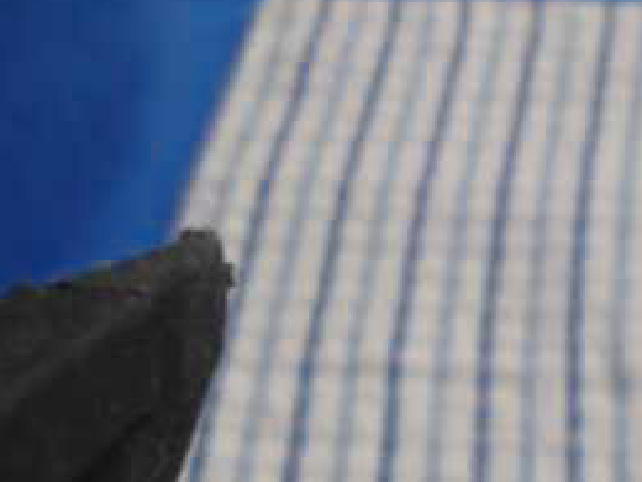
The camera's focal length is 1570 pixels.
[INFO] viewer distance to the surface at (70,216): 52.7 centimetres
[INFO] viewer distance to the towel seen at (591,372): 45.3 centimetres
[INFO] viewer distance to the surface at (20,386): 11.4 centimetres
